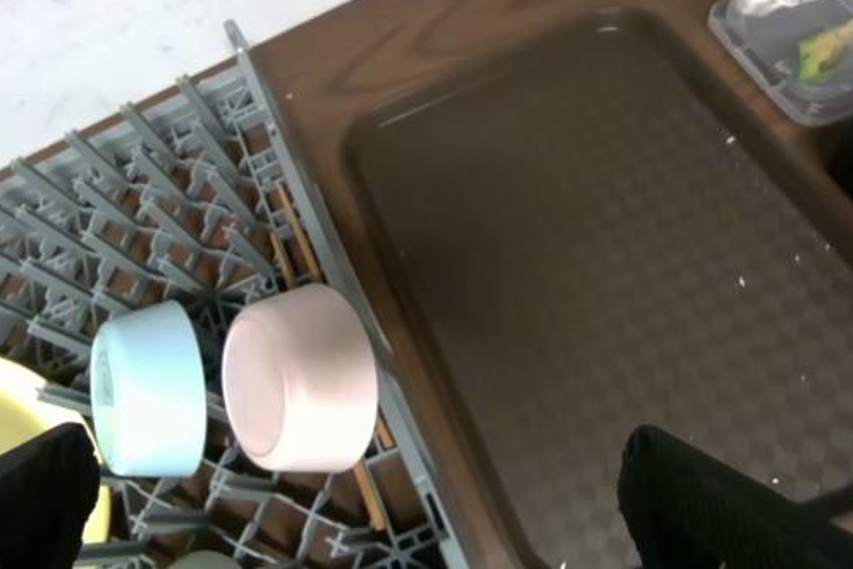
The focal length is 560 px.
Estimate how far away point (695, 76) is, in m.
0.45
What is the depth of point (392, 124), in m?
0.50
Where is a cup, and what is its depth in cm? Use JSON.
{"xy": [301, 397], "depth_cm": 29.6}
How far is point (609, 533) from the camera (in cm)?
34.0
